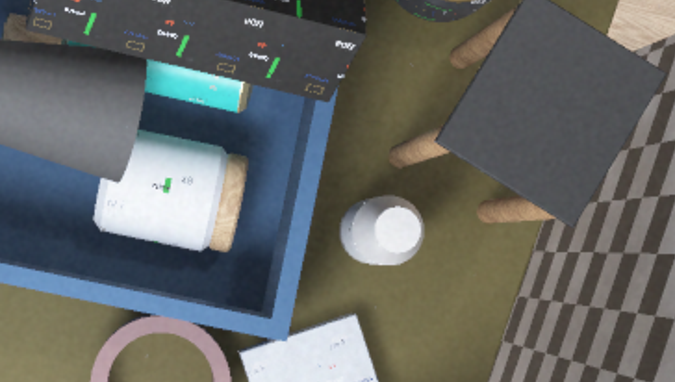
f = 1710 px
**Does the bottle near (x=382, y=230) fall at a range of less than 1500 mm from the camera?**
Yes

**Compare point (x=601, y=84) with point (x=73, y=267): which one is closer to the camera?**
point (x=601, y=84)

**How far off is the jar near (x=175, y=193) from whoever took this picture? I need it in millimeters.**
1181

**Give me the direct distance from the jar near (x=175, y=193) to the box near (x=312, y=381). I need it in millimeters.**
173

